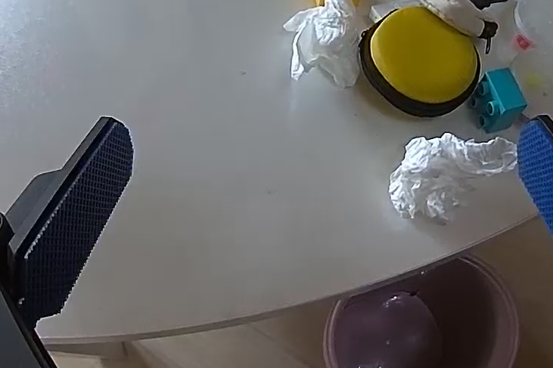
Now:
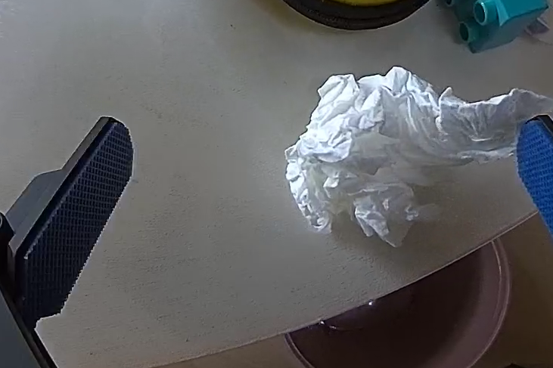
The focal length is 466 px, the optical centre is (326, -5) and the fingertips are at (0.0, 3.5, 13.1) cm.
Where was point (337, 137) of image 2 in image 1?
[420, 159]
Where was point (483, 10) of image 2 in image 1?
[491, 107]
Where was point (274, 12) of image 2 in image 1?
[379, 108]
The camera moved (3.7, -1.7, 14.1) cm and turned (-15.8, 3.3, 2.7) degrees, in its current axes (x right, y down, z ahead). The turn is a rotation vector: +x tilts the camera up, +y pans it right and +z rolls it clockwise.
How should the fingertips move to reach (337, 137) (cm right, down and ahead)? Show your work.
Match in image 1: (420, 159)
Lens distortion: too large to triangulate
Depth by eye ≈ 11.9 cm
Right of the camera ≈ 0.3 cm
Down from the camera ≈ 3.8 cm
From the fingertips = (right, down, depth) − fingertips = (0.3, 3.8, 11.9) − (0.0, 3.5, 13.1) = (0.3, 0.3, -1.2) cm
Between the fingers? yes
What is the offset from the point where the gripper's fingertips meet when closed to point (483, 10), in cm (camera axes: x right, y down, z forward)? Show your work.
Match in image 1: (491, 107)
Lens distortion: too large to triangulate
Depth by eye ≈ 15.6 cm
Right of the camera ≈ 5.5 cm
Down from the camera ≈ 0.5 cm
From the fingertips = (right, down, depth) − fingertips = (5.5, 0.5, 15.6) − (0.0, 3.5, 13.1) = (5.5, -3.0, 2.5) cm
Between the fingers? no
